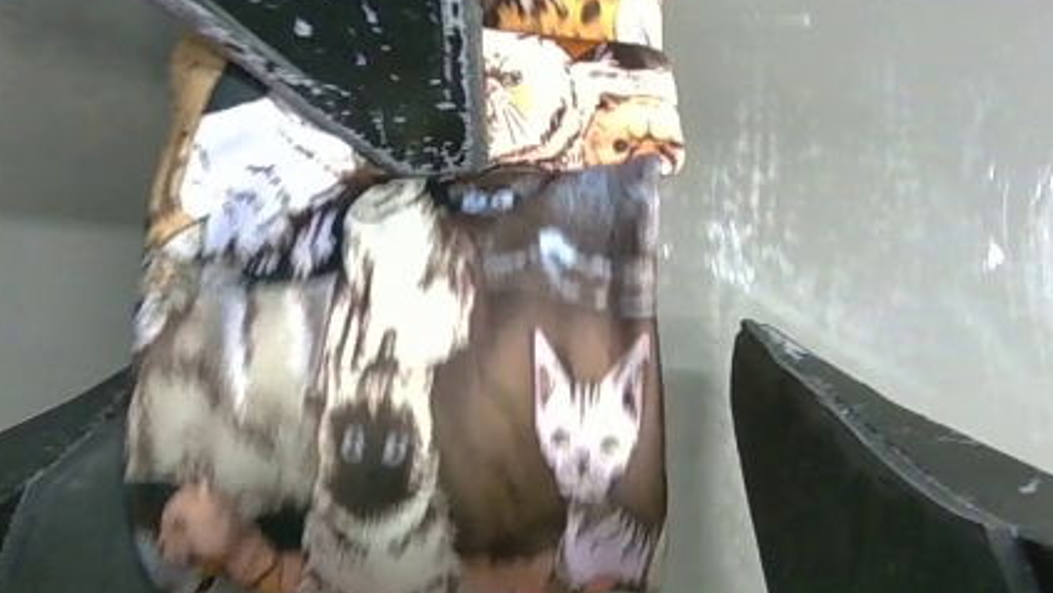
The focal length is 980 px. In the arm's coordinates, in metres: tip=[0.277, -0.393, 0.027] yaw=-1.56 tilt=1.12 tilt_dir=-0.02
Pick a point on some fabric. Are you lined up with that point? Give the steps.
Fabric: at (397, 409)
Where the gripper would land if lowered straight down: (479, 351)
Offset right in the image ≈ -0.010 m
Offset up in the image ≈ -0.011 m
Image right, in the arm's axes = (cos(yaw), sin(yaw)) = (cos(-1.56), sin(-1.56)) = (0.011, -1.000)
Image up, in the arm's axes = (-sin(yaw), cos(yaw)) = (1.000, 0.011)
Move = offset right × image right + offset up × image up = -0.010 × (0.011, -1.000) + (-0.011) × (1.000, 0.011) = (-0.011, 0.010) m
Target = tip + move = (0.277, -0.393) + (-0.011, 0.010) = (0.266, -0.383) m
Distance to move = √((-0.011)² + 0.010²) = 0.015 m
Lined up (within 0.02 m)? 0.015 < 0.02, so yes
